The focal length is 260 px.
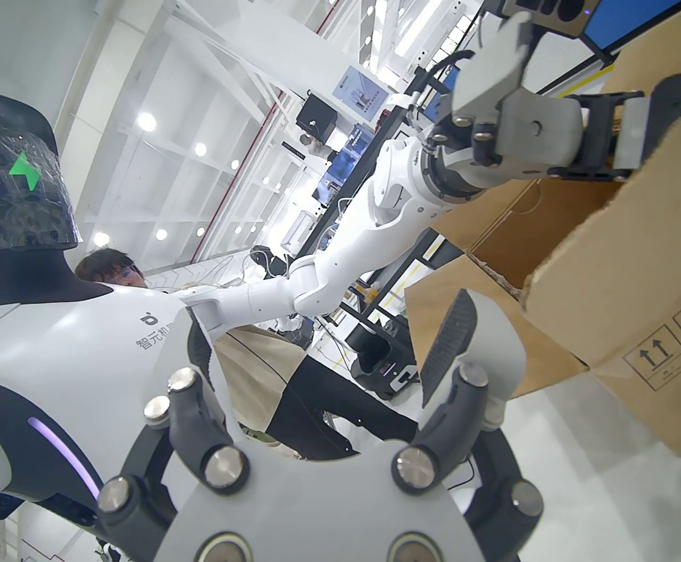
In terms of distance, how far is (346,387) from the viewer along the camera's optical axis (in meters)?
1.042

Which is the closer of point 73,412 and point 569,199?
point 73,412

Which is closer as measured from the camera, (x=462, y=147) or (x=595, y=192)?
(x=462, y=147)

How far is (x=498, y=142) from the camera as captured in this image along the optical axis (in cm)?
14.8

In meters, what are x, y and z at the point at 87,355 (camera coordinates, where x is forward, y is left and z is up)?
(0.270, 0.272, -0.083)

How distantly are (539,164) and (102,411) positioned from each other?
438 millimetres

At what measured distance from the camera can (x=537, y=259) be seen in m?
0.426

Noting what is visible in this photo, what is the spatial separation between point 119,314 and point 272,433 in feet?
2.530

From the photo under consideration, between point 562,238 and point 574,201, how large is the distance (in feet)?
0.200

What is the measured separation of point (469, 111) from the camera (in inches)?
5.50

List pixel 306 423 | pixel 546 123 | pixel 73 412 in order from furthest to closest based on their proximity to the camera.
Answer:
pixel 306 423 → pixel 73 412 → pixel 546 123

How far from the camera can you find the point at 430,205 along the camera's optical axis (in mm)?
265

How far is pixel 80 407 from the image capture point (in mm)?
245

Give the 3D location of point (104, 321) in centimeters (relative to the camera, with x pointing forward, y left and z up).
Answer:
(30.6, 28.4, -5.2)

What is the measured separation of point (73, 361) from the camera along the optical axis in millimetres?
259

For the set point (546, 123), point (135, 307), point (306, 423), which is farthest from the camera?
point (306, 423)

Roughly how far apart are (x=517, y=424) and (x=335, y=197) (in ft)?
2.465

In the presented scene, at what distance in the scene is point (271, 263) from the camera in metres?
1.792

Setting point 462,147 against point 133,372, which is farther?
point 133,372

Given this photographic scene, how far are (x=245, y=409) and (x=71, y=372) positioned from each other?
2.521ft

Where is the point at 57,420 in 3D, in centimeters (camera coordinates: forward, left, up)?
(23.0, 27.1, -13.7)

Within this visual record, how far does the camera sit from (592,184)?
0.364m

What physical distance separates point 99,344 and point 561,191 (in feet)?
2.183
